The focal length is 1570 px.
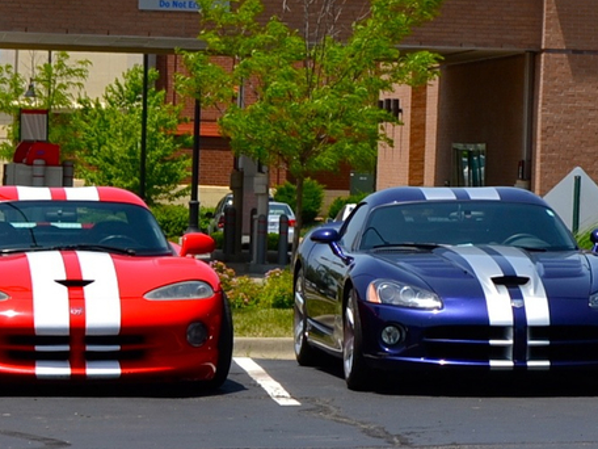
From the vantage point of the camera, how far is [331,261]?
11323 mm

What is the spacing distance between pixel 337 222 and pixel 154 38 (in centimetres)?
1489

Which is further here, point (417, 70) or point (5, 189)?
point (417, 70)

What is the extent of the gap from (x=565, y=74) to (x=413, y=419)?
68.1ft

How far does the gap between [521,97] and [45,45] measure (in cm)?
938

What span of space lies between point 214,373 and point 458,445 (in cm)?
247

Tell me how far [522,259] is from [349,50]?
13742 mm

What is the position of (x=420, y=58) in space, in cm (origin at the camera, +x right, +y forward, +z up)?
(189, 2443, 258)

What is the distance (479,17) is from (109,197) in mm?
18636

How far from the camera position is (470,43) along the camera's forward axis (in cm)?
2884

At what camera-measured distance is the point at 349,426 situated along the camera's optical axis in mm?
8703

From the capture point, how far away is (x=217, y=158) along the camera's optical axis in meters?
59.1

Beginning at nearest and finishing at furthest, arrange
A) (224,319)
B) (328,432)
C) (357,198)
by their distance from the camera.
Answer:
(328,432), (224,319), (357,198)

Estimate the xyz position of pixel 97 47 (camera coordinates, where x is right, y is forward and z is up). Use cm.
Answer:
(-400, 3108, 351)

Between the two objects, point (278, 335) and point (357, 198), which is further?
point (357, 198)

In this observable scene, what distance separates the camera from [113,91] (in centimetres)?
5010

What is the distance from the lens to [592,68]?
94.7 feet

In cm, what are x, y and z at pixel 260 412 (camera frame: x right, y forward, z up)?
(-23, 924, -111)

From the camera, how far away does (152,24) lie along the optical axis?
28047 mm

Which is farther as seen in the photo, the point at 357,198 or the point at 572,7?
the point at 357,198

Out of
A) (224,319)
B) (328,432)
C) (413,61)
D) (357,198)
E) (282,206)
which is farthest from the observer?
(357,198)

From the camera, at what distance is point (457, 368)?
9.82 metres

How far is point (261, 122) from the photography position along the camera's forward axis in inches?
942
